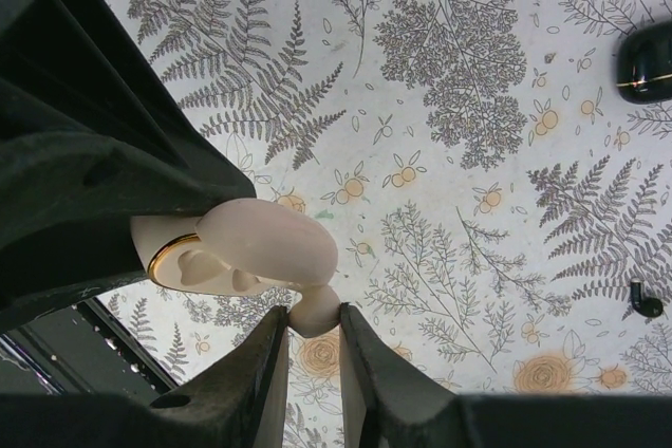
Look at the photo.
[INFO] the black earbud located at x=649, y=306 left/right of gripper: Right
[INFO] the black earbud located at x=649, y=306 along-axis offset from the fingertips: 10 cm
